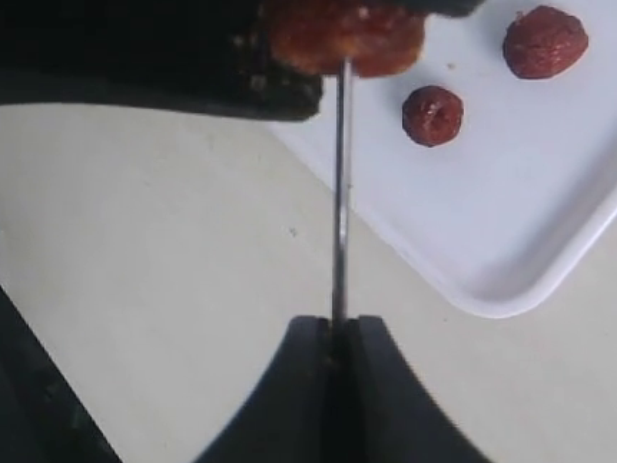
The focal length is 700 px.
Q: whats closer to the camera pixel (327, 363) or pixel (486, 363)
(1) pixel (327, 363)
(2) pixel (486, 363)
A: (1)
Q: How much distance separates the camera from pixel (32, 404)?
(1) 0.242 m
(2) 0.530 m
A: (2)
Q: the camera and pixel (404, 55) more than 0.07 m apart?
(1) No
(2) Yes
A: (2)
Q: From this vantage point, how far off is pixel (321, 371)?
(1) 0.454 m
(2) 0.098 m
(3) 0.210 m
A: (2)
Q: Okay, pixel (611, 414) versus pixel (25, 111): which one's closer to the camera?
(1) pixel (25, 111)
(2) pixel (611, 414)
A: (2)
Q: What's the straight distance from pixel (321, 371) over to pixel (404, 55)?
(1) 0.010 m
(2) 0.046 m
(3) 0.021 m
A: (2)
